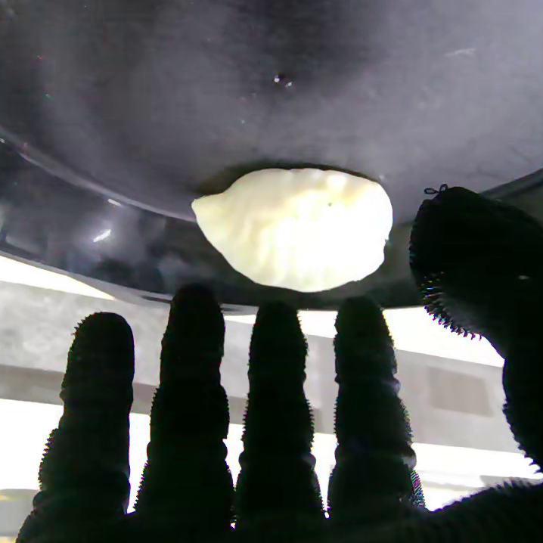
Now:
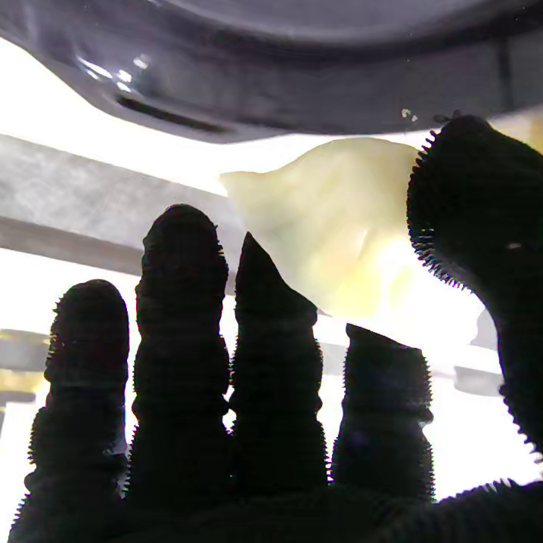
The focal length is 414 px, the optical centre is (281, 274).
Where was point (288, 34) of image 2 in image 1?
hidden
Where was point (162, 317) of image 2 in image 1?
moved
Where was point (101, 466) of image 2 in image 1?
on the gripper
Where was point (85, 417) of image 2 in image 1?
on the gripper
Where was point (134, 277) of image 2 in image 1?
[140, 415]
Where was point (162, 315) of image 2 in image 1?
moved
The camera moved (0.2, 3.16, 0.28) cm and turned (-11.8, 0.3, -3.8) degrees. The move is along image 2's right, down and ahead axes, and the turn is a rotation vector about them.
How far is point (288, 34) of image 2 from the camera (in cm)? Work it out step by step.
Same point in image 1: hidden, so can't triangulate
Depth: about 15.5 cm
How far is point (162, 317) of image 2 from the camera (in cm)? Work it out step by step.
Same point in image 1: it moved, so can't triangulate
Depth: about 10.4 cm
